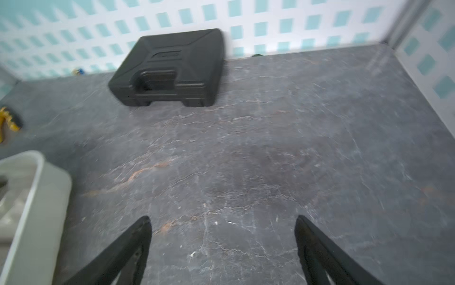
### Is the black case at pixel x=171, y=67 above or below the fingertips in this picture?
above

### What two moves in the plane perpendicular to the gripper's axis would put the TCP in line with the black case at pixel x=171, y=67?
left: 111 millimetres, up: 63 millimetres

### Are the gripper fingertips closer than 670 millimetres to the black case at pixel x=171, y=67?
yes

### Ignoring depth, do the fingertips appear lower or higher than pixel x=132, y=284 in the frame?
higher

